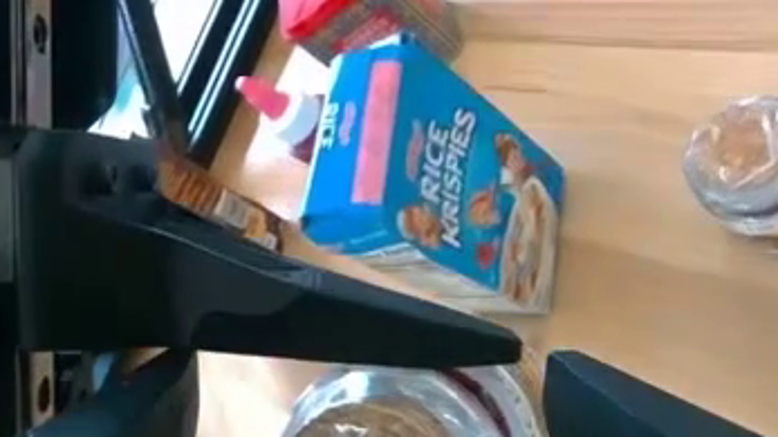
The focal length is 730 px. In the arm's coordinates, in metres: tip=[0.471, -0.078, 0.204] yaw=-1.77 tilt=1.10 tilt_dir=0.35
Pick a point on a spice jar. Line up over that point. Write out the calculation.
Spice jar: at (761, 171)
Spot straight below the gripper: (377, 382)
Gap right in the image ≈ 0.036 m
Gap up in the image ≈ 0.095 m
Image right, in the arm's axes = (cos(yaw), sin(yaw)) = (cos(-1.77), sin(-1.77)) = (-0.198, -0.980)
Image up, in the arm's axes = (-sin(yaw), cos(yaw)) = (0.980, -0.198)
Move = gap right × image right + gap up × image up = 0.036 × (-0.198, -0.980) + 0.095 × (0.980, -0.198) = (0.086, -0.054) m
Target = tip + move = (0.471, -0.078) + (0.086, -0.054) = (0.557, -0.132) m
Length of the move = √(0.086² + (-0.054)²) = 0.102 m
Lined up before the move (within 0.02 m)? 0.102 ≥ 0.02, so no
